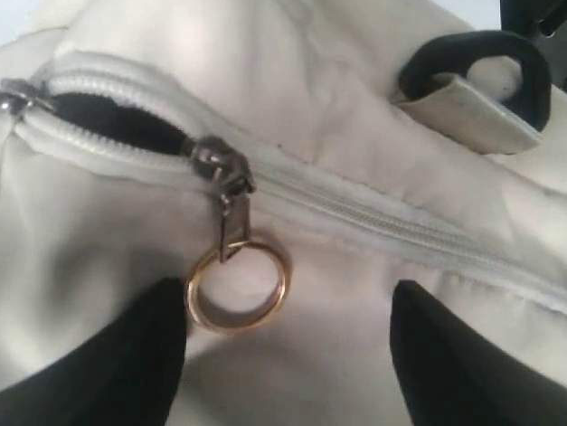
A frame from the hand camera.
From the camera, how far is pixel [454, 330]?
9.1 cm

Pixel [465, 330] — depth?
9.2 cm

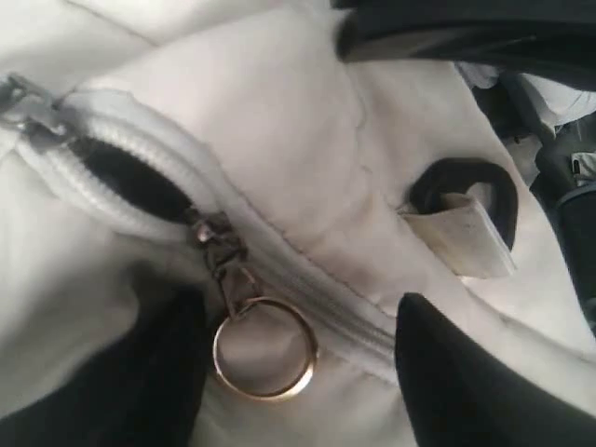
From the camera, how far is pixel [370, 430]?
12.3 cm

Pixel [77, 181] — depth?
9.0 cm

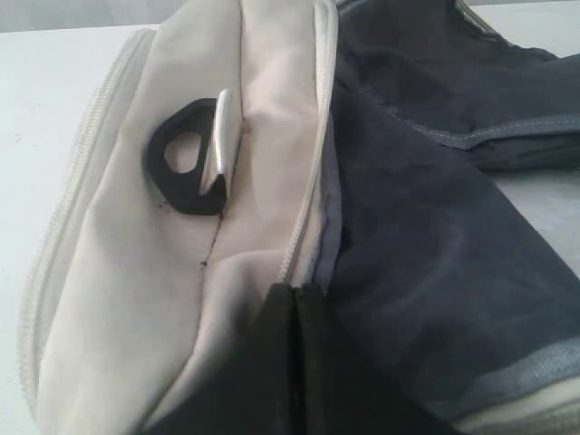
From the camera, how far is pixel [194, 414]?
6.3 cm

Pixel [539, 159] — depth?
25.5 cm

